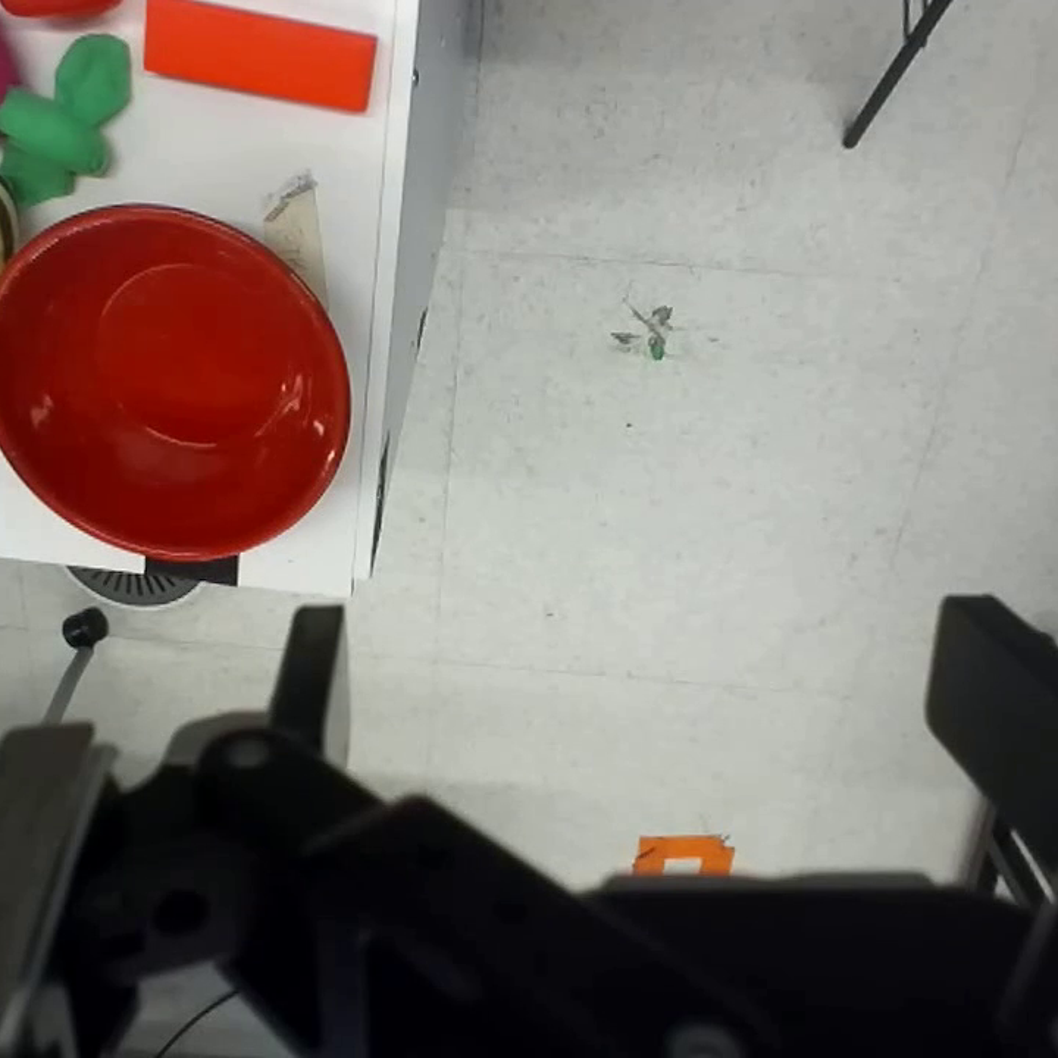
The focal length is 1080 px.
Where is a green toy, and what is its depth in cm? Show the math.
Pixel: (58, 152)
Edge pixels: (0, 174), (131, 76)
Span in pixels = sqrt((131 - 0)^2 + (174 - 76)^2) = 164 px
Real span ≈ 7.1 cm
Distance = focal length * real span / span in pixels = 1080 * 7.1 / 164 = 46.8 cm
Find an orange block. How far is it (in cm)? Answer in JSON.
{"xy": [234, 49], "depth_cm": 42.6}
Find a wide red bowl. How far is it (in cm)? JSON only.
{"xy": [162, 372], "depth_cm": 50.2}
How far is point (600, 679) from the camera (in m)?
1.564
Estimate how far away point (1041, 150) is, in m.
1.190
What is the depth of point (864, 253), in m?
1.256
